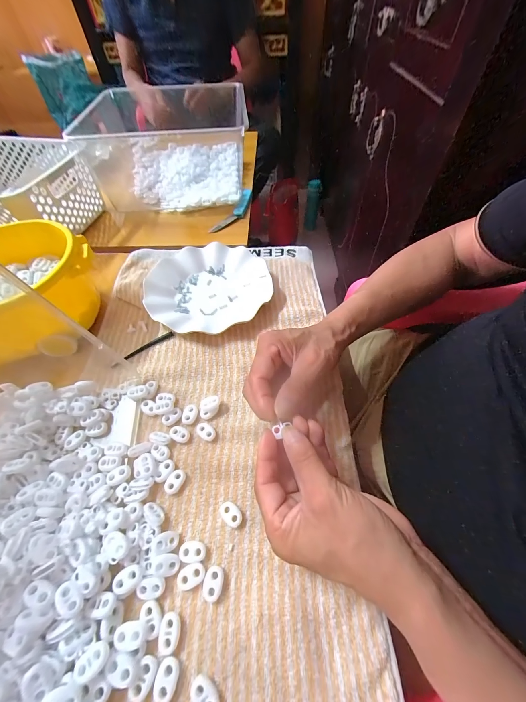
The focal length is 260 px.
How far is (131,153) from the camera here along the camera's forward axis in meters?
0.657

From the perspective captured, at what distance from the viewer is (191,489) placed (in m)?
0.258

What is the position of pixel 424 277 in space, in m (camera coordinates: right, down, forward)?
(0.197, -0.090, 0.323)

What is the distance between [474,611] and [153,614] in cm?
22.5

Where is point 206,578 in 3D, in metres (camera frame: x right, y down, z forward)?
(-0.046, 0.186, 0.216)

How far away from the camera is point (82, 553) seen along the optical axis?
0.687 feet

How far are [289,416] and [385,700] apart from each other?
199mm

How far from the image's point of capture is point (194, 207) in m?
0.536

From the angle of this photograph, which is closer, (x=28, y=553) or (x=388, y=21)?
(x=28, y=553)

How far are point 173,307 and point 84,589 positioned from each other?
30.5 cm

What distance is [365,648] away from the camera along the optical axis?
0.640 feet

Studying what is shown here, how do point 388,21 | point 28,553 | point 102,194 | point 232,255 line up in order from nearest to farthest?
point 28,553
point 232,255
point 102,194
point 388,21

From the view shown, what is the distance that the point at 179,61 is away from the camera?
95.5 cm

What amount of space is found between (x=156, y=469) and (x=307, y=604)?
0.172m

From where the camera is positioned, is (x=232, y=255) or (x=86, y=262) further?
(x=232, y=255)

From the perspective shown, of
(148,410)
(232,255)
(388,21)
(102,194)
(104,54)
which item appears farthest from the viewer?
(104,54)

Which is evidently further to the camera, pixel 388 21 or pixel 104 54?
pixel 104 54

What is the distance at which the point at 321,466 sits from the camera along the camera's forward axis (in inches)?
7.76

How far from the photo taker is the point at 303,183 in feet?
3.894

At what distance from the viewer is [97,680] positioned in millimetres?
181

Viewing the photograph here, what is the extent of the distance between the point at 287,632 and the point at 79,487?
0.214 m

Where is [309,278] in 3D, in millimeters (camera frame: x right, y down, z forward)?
(73, -115, 420)

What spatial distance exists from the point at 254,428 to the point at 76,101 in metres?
1.473
